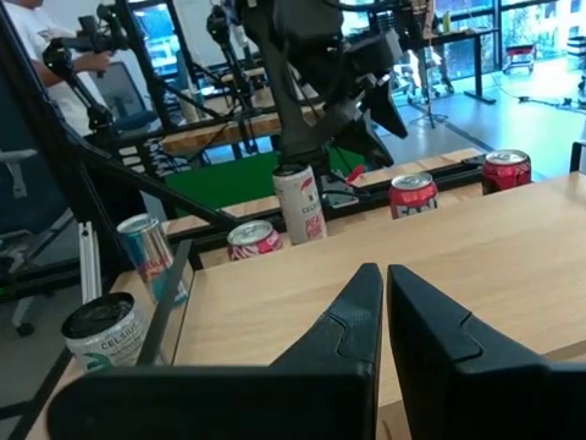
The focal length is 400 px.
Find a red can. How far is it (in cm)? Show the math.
Pixel: (413, 187)
Edge pixels: (390, 199), (436, 187)
Size in the image = √((436 − 390)² + (199 − 187)²) = 48 px
Physical size ≈ 6.2 cm
Distance from the camera = focal length × physical size ÷ size in the image = 400 × 6.2 ÷ 48 = 51.7 cm
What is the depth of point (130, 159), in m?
1.916
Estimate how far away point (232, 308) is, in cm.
31.2
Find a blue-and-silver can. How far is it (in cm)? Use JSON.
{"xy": [144, 240], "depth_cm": 54.0}
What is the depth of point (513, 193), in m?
0.399
